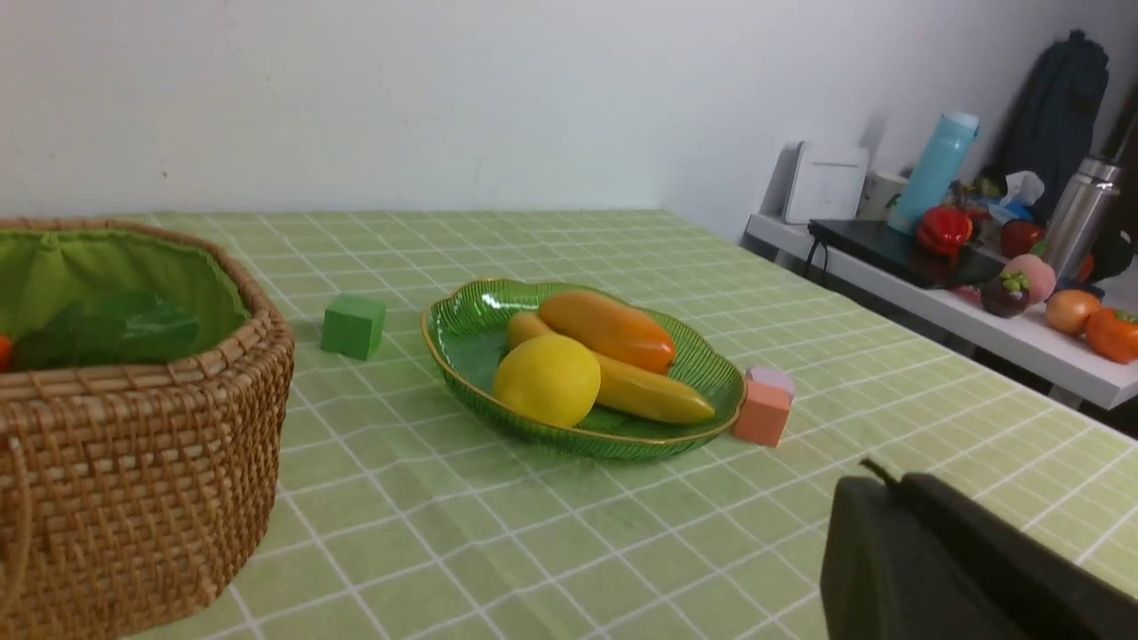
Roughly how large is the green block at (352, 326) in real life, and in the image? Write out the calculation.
Physical size ~ 4.4 cm
Edge pixels: (345, 355), (360, 297)
Size in pixels = sqrt((360 - 345)**2 + (355 - 297)**2) = 60 px
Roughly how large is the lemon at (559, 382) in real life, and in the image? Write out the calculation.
Physical size ~ 6.7 cm
Edge pixels: (503, 360), (595, 397)
Size in pixels = sqrt((595 - 503)**2 + (397 - 360)**2) = 99 px
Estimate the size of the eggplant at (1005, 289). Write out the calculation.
Physical size ~ 6.7 cm
Edge pixels: (1005, 272), (1005, 317)
Size in pixels = 317 - 272 = 45 px
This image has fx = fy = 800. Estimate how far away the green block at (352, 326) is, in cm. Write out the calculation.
Distance from the camera = focal length * physical size / size in pixels = 800 * 4.4 / 60 = 58.7 cm
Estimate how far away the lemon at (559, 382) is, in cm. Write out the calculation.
Distance from the camera = focal length * physical size / size in pixels = 800 * 6.7 / 99 = 54.1 cm
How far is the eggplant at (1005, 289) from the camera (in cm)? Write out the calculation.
Distance from the camera = focal length * physical size / size in pixels = 800 * 6.7 / 45 = 119.1 cm
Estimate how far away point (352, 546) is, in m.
0.42
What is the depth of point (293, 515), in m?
0.43
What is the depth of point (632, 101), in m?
1.09
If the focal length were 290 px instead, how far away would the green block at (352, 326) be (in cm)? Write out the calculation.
Distance from the camera = focal length * physical size / size in pixels = 290 * 4.4 / 60 = 21.3 cm
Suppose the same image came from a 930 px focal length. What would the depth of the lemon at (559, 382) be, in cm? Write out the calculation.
Distance from the camera = focal length * physical size / size in pixels = 930 * 6.7 / 99 = 62.9 cm
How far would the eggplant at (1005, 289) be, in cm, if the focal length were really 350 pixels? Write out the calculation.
Distance from the camera = focal length * physical size / size in pixels = 350 * 6.7 / 45 = 52.1 cm
